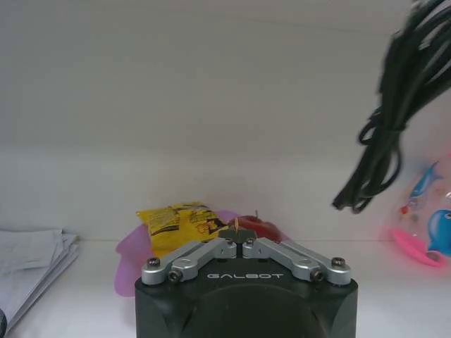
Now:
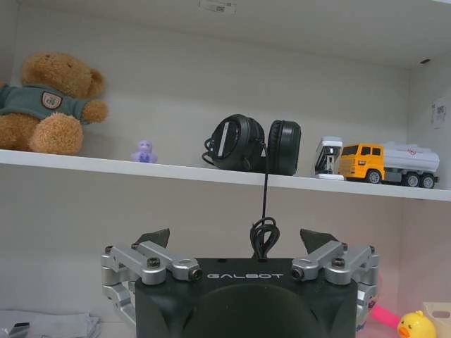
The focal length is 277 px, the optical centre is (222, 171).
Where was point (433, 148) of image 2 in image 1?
out of view
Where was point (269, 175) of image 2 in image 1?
out of view
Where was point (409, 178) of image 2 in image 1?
out of view
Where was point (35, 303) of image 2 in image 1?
out of view
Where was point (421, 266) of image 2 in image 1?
out of view
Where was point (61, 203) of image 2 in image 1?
out of view
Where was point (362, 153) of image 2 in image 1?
out of view
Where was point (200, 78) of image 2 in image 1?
out of view
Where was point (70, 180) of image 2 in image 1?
out of view
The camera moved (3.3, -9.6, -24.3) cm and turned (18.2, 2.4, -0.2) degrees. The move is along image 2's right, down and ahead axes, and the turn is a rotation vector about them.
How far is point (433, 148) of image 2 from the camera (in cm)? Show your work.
Match in image 1: out of view, so can't triangulate
Estimated depth ≈ 62.9 cm
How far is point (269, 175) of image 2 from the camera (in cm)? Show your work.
Match in image 1: out of view, so can't triangulate
Estimated depth ≈ 41.6 cm
